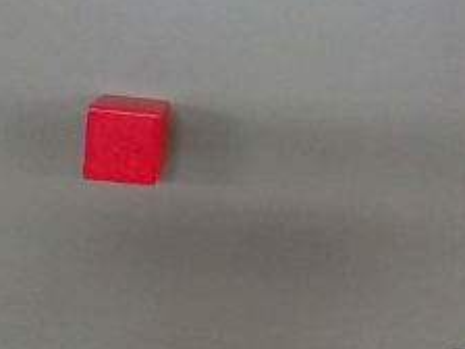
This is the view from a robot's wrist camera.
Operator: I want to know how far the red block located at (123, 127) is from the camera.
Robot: 52.6 cm
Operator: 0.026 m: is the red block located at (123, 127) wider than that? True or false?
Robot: True
